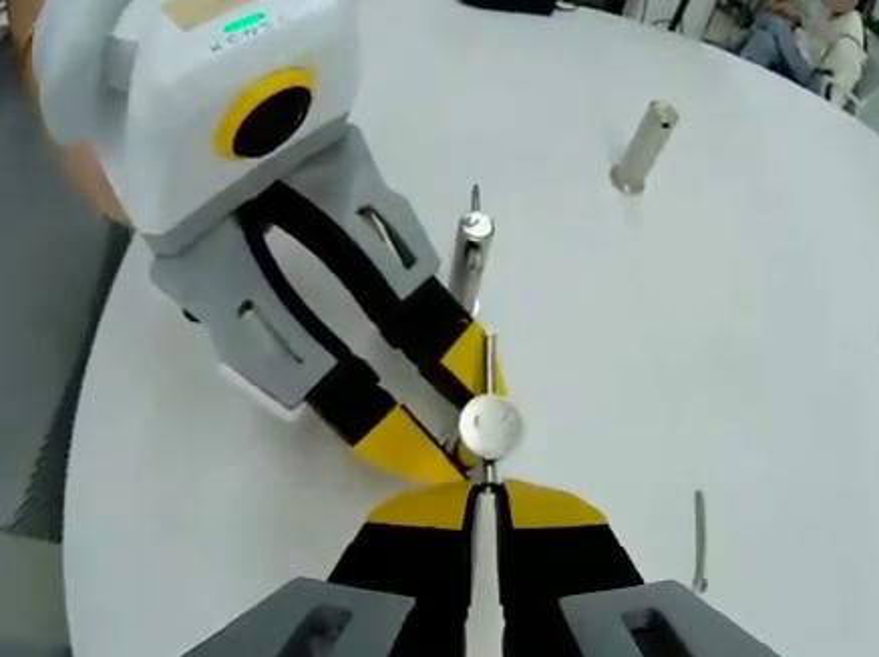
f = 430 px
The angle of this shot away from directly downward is 25 degrees.
